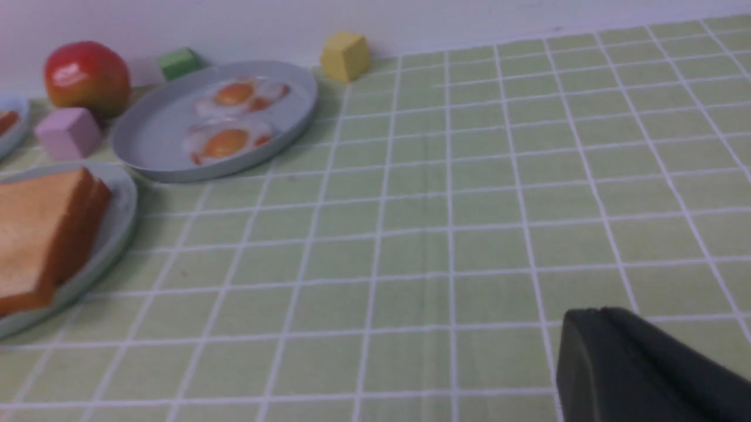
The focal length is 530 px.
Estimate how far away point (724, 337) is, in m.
0.262
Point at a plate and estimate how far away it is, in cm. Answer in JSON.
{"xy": [152, 128], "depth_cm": 50.5}
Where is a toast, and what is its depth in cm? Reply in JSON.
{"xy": [43, 201], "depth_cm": 36.3}
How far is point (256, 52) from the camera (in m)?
0.574
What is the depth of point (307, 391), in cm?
27.2
